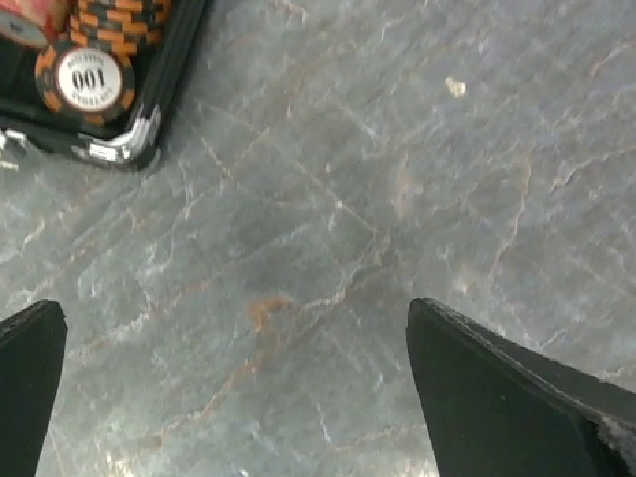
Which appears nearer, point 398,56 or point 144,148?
point 144,148

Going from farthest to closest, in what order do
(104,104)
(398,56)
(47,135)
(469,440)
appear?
(398,56) → (104,104) → (47,135) → (469,440)

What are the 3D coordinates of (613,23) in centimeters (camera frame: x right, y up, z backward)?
(12.4, 9.1, -26.7)

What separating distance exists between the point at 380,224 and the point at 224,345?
3.24 inches

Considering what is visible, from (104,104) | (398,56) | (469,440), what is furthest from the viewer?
(398,56)

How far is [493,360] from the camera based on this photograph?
0.106 metres

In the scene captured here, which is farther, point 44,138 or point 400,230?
point 400,230

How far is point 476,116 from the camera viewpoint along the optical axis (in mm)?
261

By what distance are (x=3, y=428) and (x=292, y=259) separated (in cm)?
15.6

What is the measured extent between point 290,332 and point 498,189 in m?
0.104

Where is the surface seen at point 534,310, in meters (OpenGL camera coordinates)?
(0.084, -0.029, -0.245)

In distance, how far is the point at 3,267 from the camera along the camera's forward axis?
0.252 m

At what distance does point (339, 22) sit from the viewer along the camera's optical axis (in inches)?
10.63

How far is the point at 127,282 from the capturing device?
0.818ft

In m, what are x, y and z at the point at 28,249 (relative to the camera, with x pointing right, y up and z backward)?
(-0.131, -0.005, -0.253)

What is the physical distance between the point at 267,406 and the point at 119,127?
0.434ft

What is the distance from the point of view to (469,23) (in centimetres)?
26.9

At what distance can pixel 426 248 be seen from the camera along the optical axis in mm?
250

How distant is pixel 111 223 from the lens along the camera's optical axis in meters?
0.254

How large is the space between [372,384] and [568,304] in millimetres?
83

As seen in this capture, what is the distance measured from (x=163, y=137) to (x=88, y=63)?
4.5 centimetres

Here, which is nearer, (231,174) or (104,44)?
(104,44)

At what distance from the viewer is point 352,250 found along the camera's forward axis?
9.85 inches
